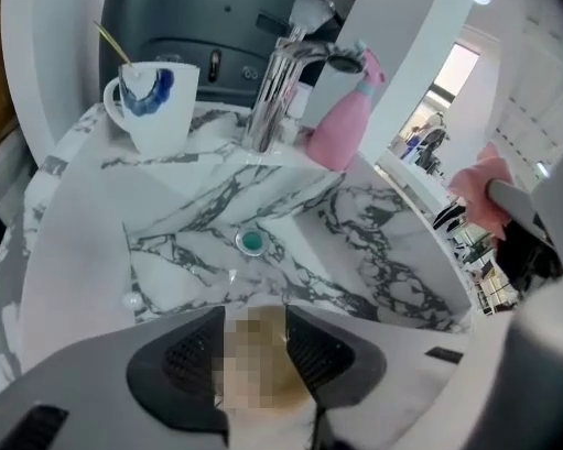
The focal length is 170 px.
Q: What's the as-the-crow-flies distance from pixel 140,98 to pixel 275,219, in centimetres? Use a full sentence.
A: The real-world distance between pixel 140,98 and pixel 275,219 is approximately 29.3 centimetres.
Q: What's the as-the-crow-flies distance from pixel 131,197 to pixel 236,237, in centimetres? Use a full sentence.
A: The real-world distance between pixel 131,197 and pixel 236,237 is approximately 17.3 centimetres.
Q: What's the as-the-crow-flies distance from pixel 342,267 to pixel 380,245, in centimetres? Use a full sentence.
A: The real-world distance between pixel 342,267 and pixel 380,245 is approximately 8.7 centimetres.
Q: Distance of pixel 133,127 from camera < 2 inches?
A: No.
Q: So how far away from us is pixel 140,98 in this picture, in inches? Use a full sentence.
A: From the viewpoint of this photo, pixel 140,98 is 3.4 inches away.
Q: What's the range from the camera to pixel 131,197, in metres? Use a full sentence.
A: Pixel 131,197 is at a depth of 0.147 metres.
